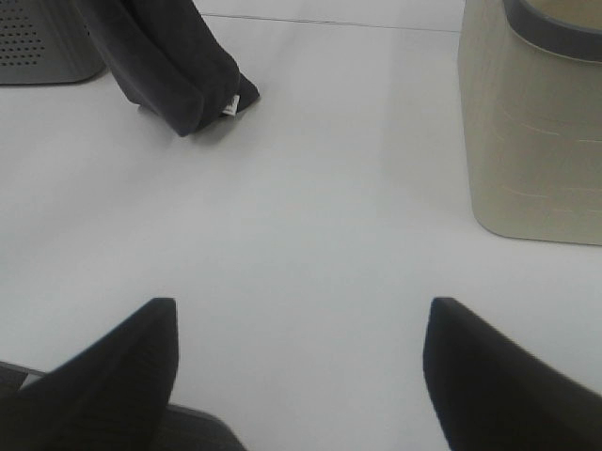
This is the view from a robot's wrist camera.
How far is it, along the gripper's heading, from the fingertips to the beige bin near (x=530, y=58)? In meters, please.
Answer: Around 0.201 meters
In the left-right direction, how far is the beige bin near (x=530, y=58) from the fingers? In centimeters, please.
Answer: 14.5 centimeters to the right
